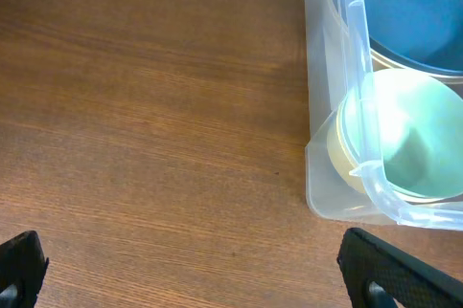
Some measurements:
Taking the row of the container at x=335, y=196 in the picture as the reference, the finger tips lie below it.
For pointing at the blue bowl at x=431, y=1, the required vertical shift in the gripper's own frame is up.
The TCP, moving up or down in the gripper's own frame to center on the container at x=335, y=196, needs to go 10 cm down.
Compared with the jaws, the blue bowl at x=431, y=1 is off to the right.
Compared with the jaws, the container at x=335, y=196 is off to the right.
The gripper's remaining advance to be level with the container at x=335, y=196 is 16 cm.
